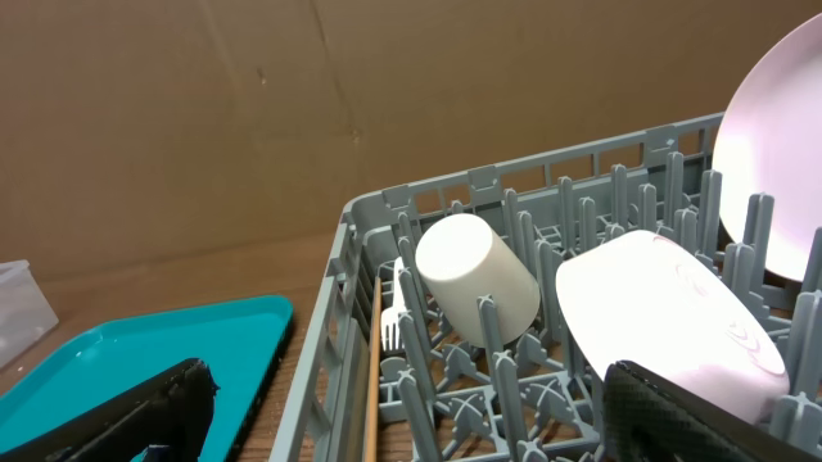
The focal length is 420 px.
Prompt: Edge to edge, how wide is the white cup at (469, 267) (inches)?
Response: Somewhere near 2.5 in.

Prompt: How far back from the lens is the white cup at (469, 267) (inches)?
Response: It's about 10.8 in away.

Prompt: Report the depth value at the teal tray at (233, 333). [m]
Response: The teal tray at (233, 333) sits about 0.461 m away.

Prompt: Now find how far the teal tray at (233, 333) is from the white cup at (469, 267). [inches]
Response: The distance is about 12.3 in.

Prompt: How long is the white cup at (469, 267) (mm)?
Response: Maybe 104 mm.

